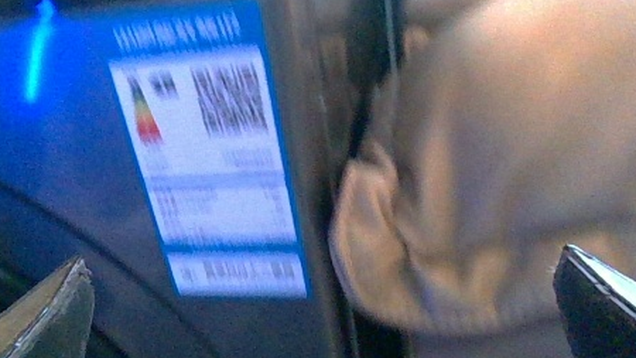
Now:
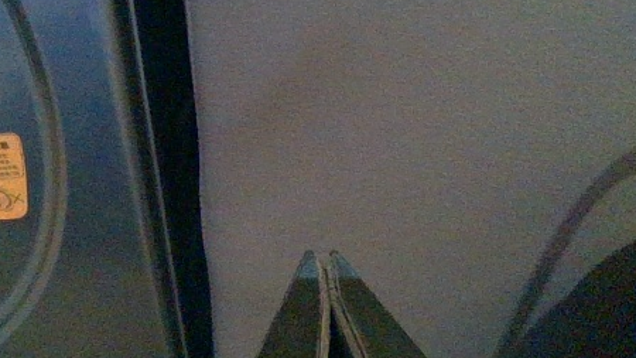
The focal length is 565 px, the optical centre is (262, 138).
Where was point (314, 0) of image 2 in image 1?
out of view
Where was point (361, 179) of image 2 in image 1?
out of view
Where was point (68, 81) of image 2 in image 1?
out of view
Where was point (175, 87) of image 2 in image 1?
out of view
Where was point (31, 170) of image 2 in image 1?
out of view
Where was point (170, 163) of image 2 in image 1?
out of view
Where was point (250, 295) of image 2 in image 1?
out of view
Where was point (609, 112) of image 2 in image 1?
out of view
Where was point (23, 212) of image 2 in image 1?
out of view
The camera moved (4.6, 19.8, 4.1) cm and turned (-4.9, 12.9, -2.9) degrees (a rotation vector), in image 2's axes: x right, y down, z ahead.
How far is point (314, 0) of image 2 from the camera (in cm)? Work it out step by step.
Same point in image 1: out of view, so can't triangulate
Depth by eye ≈ 28.2 cm
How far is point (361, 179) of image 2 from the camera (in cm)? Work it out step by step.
Same point in image 1: out of view, so can't triangulate
Depth by eye ≈ 33.4 cm
